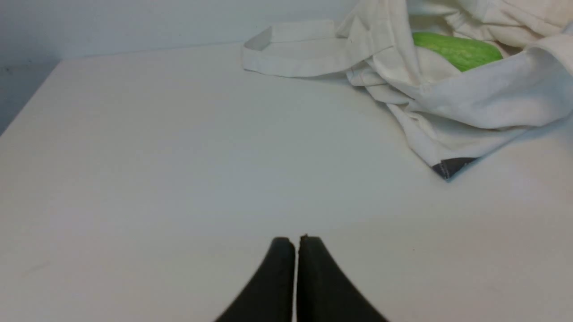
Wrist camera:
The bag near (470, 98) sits 32 cm from the camera.
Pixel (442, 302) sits 25 cm from the camera.
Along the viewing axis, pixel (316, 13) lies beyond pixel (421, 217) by 23 cm.
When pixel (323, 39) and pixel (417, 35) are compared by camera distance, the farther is pixel (323, 39).
